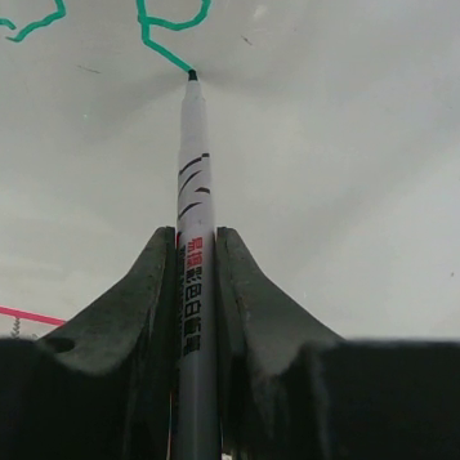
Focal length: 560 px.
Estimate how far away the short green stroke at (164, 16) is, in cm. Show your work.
Physical size ~ 1.8 cm
Opposite edges: (137, 9), (193, 25)
Apparent size = sqrt((193 - 137)**2 + (25 - 9)**2) = 58 px
Distance = focal length * physical size / apparent size = 560 * 1.8 / 58 = 17.4 cm
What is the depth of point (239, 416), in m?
0.070
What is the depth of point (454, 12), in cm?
16.1
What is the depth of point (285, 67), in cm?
18.0
